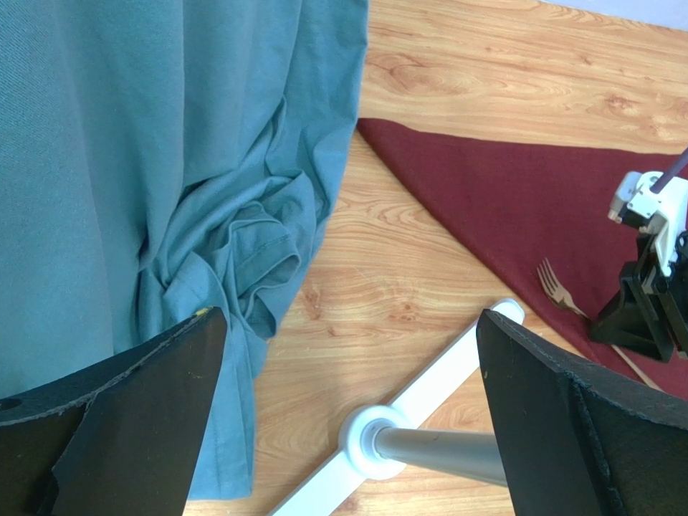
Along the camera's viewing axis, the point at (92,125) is 21.5 centimetres out.
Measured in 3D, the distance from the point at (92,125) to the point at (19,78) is 8.3 centimetres.
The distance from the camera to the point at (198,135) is 32.0 centimetres.
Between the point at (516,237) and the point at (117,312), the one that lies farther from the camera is the point at (516,237).
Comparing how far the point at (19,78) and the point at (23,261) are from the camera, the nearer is the point at (19,78).
